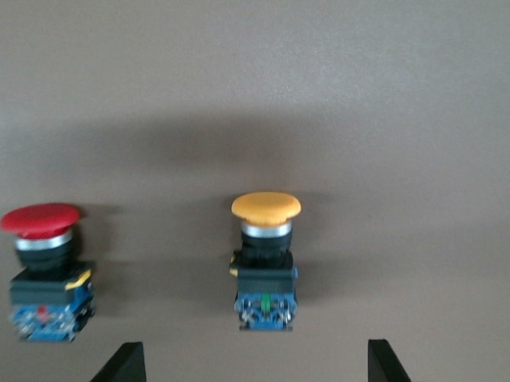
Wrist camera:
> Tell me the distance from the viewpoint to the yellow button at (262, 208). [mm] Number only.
219
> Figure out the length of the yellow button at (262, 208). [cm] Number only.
4.0
